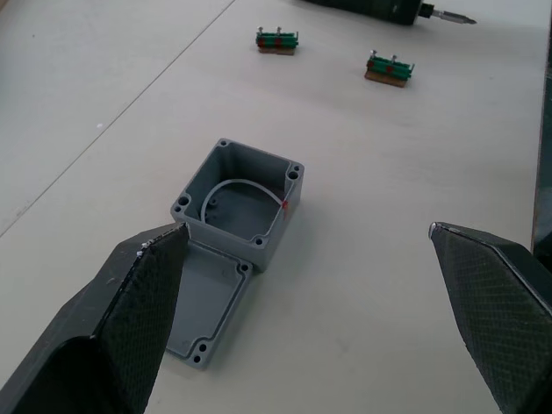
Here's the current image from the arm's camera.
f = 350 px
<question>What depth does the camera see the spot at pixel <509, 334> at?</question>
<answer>6.7 centimeters</answer>
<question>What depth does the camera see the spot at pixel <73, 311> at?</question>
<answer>6.0 centimeters</answer>
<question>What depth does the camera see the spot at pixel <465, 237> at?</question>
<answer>8.5 centimeters</answer>
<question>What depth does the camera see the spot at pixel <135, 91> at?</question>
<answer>37.4 centimeters</answer>
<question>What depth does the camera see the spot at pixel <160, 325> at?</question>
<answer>7.8 centimeters</answer>
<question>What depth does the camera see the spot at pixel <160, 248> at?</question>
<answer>7.9 centimeters</answer>
